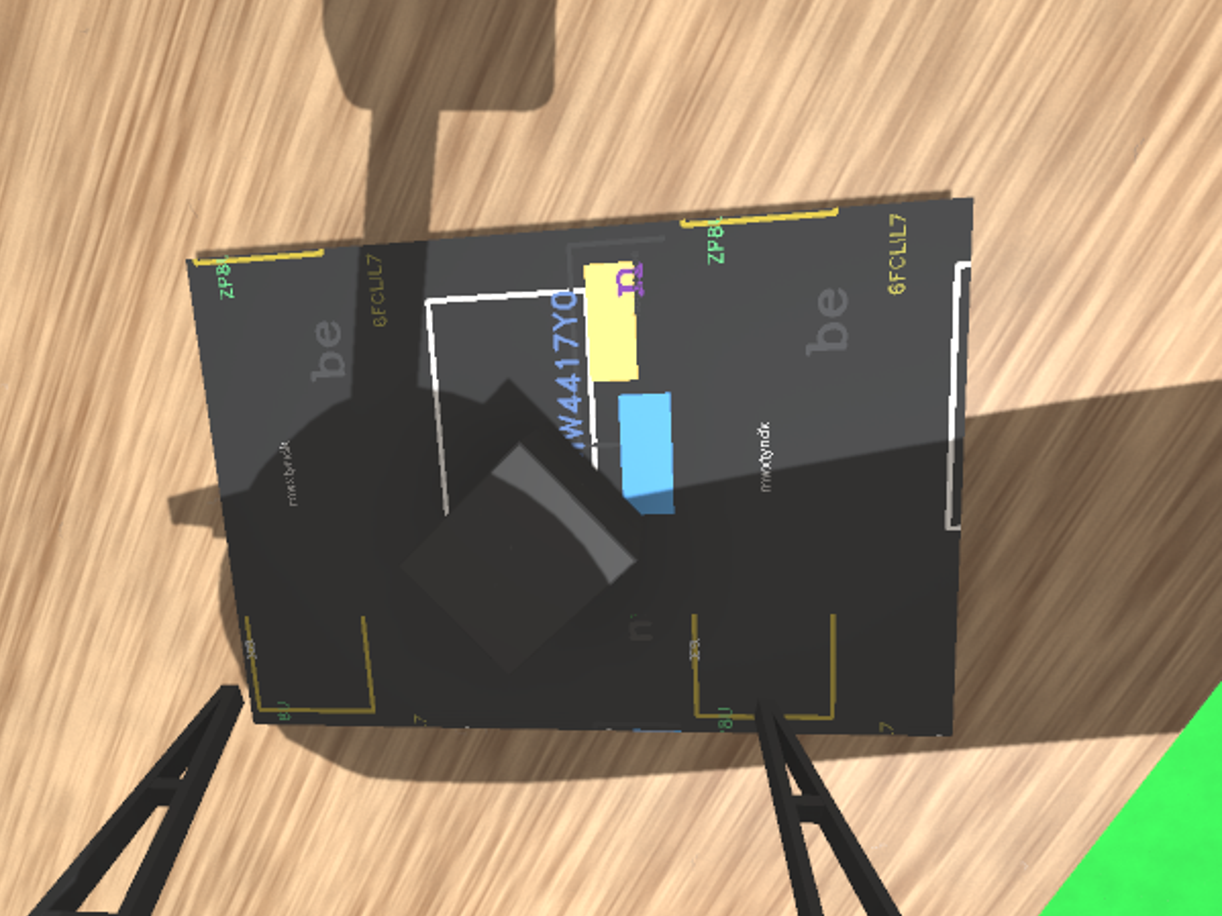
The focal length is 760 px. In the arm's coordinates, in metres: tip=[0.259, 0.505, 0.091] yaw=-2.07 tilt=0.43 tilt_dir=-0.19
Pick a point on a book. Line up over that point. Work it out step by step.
Book: pixel (678, 394)
Going straight down, the gripper lands at: (534, 628)
Offset right in the image ≈ 0.030 m
Offset up in the image ≈ 0.050 m
Image right, in the arm's axes = (cos(yaw), sin(yaw)) = (cos(-2.07), sin(-2.07)) = (-0.479, -0.878)
Image up, in the arm's axes = (-sin(yaw), cos(yaw)) = (0.878, -0.479)
Move = offset right × image right + offset up × image up = 0.030 × (-0.479, -0.878) + 0.050 × (0.878, -0.479) = (0.030, -0.050) m
New position = tip + move = (0.259, 0.505) + (0.030, -0.050) = (0.289, 0.455) m
Length of the move = √(0.030² + (-0.050)²) = 0.058 m
Already lined up (within 0.02 m)? 0.058 ≥ 0.02, so no
